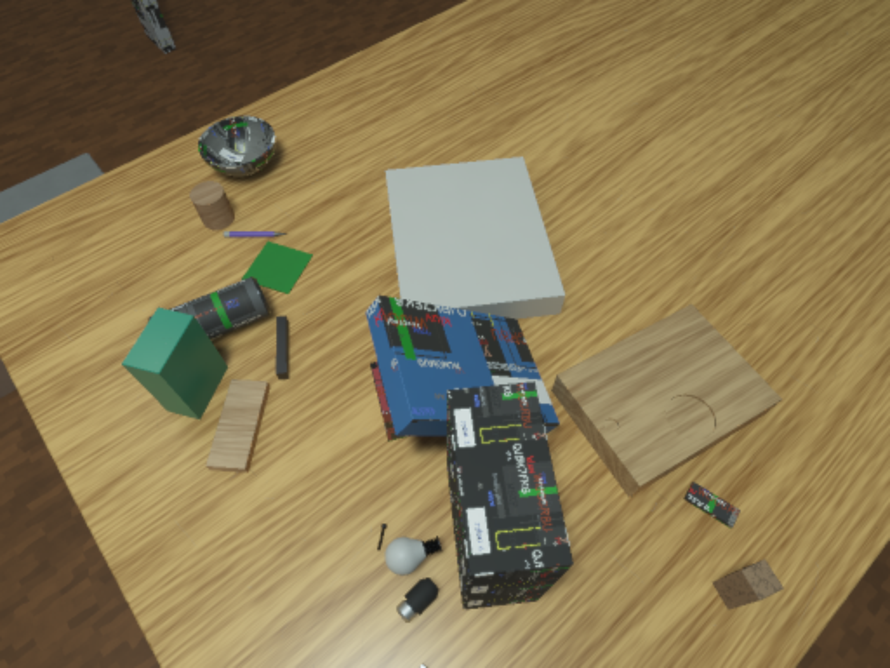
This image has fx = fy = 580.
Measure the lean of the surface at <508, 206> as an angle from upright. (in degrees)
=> 90°
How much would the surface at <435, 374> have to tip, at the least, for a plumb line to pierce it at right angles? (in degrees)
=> 35°
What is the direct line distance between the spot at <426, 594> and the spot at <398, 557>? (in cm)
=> 4 cm
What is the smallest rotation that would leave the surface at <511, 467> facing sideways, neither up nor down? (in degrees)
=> 90°
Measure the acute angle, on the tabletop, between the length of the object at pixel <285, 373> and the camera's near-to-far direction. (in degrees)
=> 8°
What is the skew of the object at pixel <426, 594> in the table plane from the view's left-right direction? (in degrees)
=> 43°
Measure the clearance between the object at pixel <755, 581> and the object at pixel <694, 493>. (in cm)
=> 4 cm
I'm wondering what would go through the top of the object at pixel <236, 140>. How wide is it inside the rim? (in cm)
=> 10 cm
